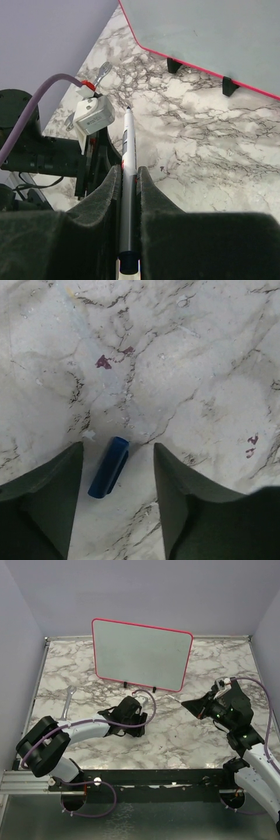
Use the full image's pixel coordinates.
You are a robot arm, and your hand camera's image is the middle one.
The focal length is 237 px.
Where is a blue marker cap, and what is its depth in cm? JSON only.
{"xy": [108, 467], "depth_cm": 15.5}
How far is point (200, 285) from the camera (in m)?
0.145
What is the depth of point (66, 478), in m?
0.106
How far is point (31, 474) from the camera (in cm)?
9.3
